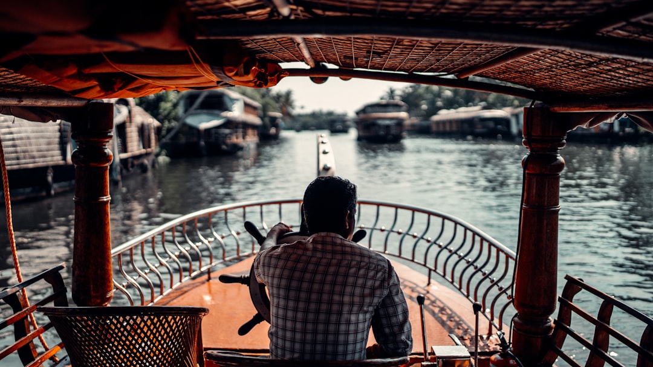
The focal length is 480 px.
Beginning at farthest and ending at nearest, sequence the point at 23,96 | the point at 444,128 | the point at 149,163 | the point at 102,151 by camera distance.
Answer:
the point at 444,128, the point at 149,163, the point at 102,151, the point at 23,96

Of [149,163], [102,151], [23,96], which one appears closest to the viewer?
[23,96]

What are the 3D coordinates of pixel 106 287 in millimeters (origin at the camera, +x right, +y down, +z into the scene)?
(-1684, 797, 3676)

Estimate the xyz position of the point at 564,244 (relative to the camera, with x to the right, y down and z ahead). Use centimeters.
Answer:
(653, 169, 1321)

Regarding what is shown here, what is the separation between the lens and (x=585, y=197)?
1911cm

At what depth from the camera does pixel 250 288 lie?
2.51 meters

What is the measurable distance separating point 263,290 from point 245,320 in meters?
2.36

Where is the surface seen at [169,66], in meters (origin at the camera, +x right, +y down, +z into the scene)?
(-0.68, -0.51, 2.08)

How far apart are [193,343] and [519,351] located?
2437 mm

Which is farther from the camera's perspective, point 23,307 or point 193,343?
point 23,307

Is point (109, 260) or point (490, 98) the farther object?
point (490, 98)

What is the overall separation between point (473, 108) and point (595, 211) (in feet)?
140

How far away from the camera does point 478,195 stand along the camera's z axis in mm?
20656

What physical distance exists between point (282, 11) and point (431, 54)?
111cm

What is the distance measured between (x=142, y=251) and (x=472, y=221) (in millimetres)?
13019

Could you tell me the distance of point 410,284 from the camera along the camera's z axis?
583 cm

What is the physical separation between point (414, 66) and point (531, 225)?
57.5 inches

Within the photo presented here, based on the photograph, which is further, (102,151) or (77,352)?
(102,151)

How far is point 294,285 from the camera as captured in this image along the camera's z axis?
196 cm

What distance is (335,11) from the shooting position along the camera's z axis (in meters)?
1.71

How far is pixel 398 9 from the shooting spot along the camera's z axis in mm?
1670

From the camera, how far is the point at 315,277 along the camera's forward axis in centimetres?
193

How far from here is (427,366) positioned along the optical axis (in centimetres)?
278
